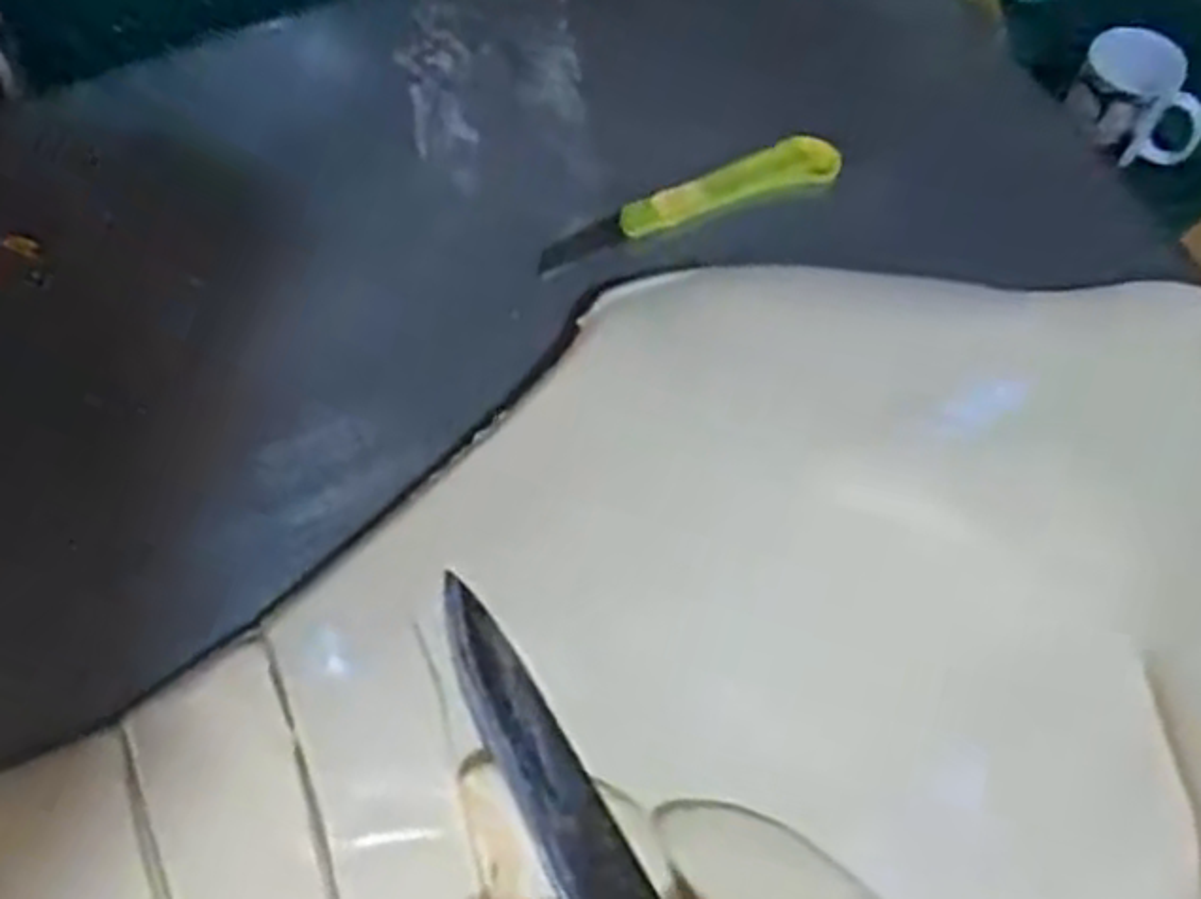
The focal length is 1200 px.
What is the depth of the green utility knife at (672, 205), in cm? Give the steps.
Edge pixels: (545, 247), (841, 154)
Real size parallel to the image plane: about 18.1 cm
Size in the image = sqrt((841 - 545)^2 + (247 - 154)^2) = 310 px
Depth = focal length * real size / size in the image = 1200 * 18.1 / 310 = 70.1 cm
